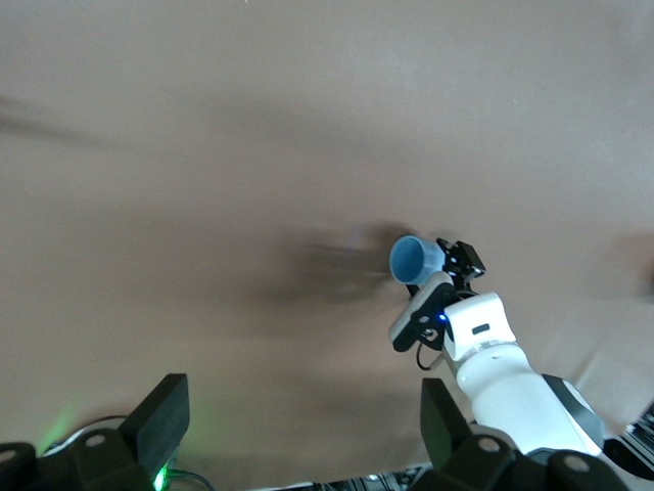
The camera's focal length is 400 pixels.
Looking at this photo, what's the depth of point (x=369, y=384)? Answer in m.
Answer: I'd say 0.823 m.
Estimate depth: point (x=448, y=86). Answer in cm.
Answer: About 57.3 cm.
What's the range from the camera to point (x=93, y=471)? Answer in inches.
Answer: Point (x=93, y=471) sits about 3.6 in away.
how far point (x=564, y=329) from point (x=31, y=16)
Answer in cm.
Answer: About 116.0 cm.
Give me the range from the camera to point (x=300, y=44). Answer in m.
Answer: The depth is 0.479 m.
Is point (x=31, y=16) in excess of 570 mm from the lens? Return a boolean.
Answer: False
